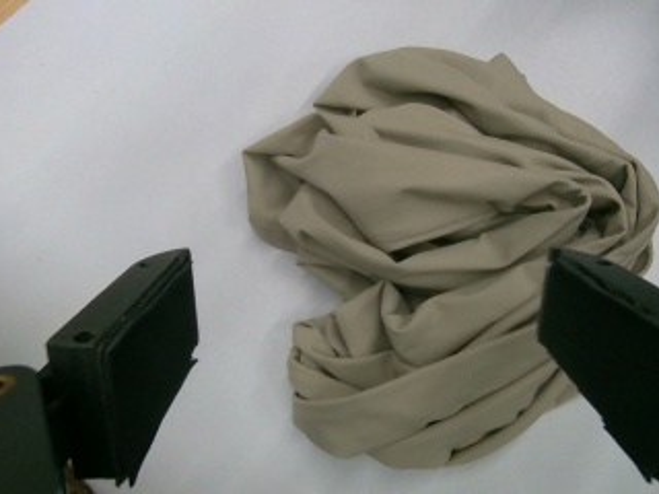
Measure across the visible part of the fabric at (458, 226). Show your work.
Real size ≈ 20.7 cm
Opposite edges: (420, 48), (505, 441)
Size in the image = √((505 − 420)² + (441 − 48)²) = 402 px
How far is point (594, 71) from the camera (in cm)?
29.2
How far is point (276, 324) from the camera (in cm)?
25.0
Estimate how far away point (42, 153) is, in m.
0.287
